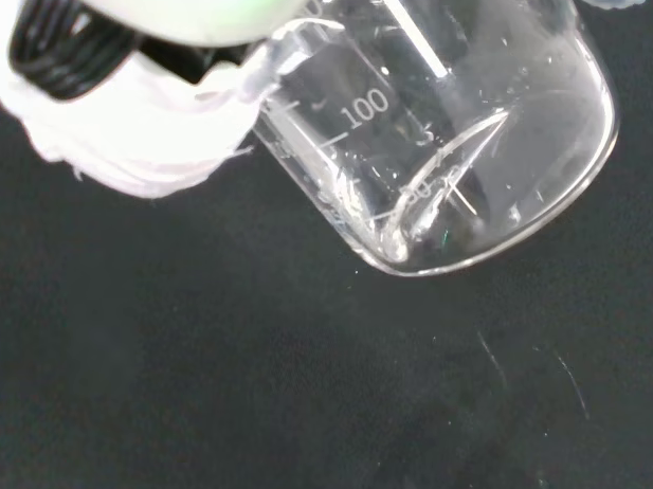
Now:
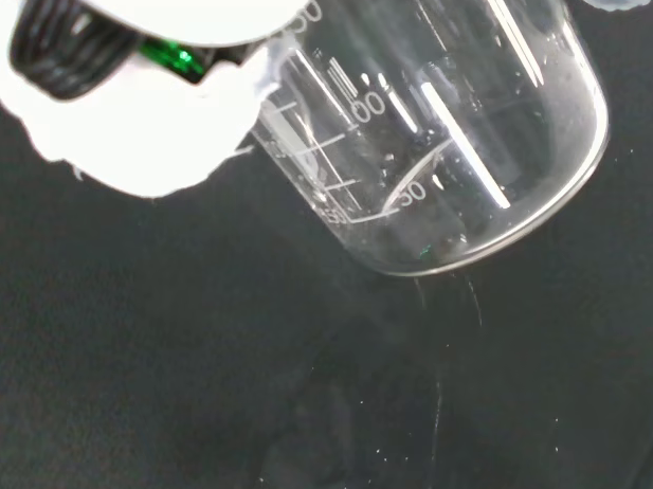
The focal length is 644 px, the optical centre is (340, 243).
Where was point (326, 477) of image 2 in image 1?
out of view
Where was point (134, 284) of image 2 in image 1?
[169, 380]
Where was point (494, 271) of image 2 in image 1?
[593, 350]
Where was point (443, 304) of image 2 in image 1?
[536, 392]
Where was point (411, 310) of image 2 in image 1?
[495, 400]
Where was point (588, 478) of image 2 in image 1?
out of view
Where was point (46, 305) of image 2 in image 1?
[75, 407]
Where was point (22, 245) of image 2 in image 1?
[53, 344]
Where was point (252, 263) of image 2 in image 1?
[297, 351]
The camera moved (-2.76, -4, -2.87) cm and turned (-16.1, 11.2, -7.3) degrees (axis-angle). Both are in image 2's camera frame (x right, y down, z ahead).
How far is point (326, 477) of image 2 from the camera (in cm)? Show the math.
Match in image 1: out of view, so can't triangulate
Depth ~ 28.1 cm
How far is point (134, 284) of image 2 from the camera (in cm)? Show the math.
Match in image 1: (169, 380)
Lens distortion: small
With the camera's turn undone = (169, 380) rotated by (16.1, -11.2, 7.3) degrees = (23, 168)
Shift in y = 168 - 284 = -116 px
Pixels from centre = 168 - 243 = -75 px
Depth = (focal length * move down - pixels from centre * move ahead) / shift = (644 * (-4) - (-75) * (-2.87)) / (-116) = (-2576 - 215.25) / (-116) = -2791.25 / (-116) = 24.1 cm
